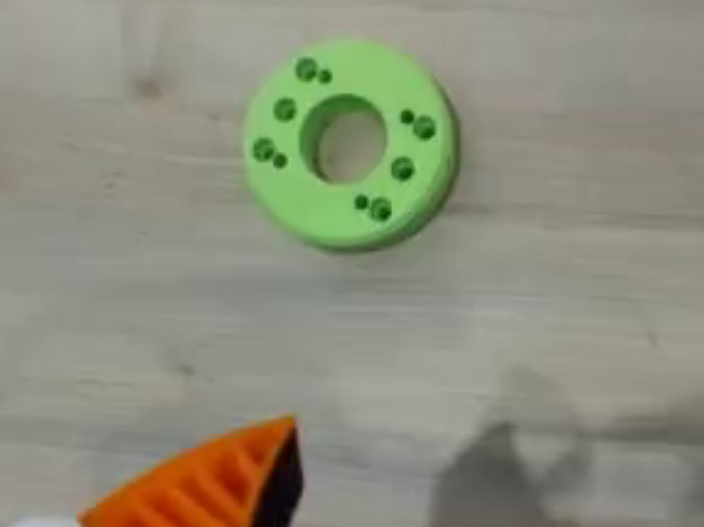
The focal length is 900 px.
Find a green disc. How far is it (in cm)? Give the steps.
Pixel: (348, 77)
Edges: (244, 145), (456, 145)
Size in pixels = 456 − 244 = 212 px
Real size ≈ 9.1 cm
Depth = focal length × real size ÷ size in pixels = 900 × 9.1 ÷ 212 = 38.6 cm
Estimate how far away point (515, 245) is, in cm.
38.6
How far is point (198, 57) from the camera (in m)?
0.409
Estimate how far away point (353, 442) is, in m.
0.391
